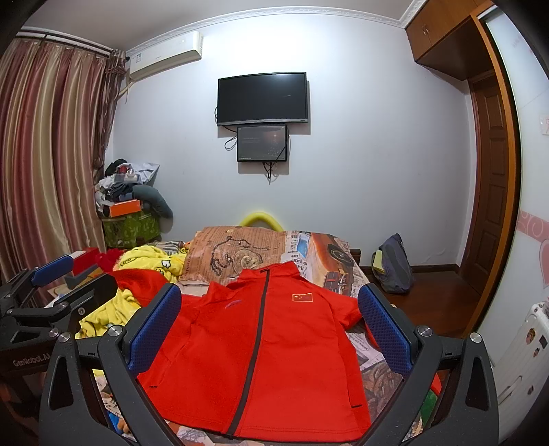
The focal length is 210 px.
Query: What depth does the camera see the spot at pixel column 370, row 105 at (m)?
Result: Around 1.35 metres.
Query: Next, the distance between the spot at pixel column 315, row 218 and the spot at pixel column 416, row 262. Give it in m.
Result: Roughly 1.12 metres in a straight line.
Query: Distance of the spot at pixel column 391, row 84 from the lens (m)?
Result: 1.25 metres from the camera.
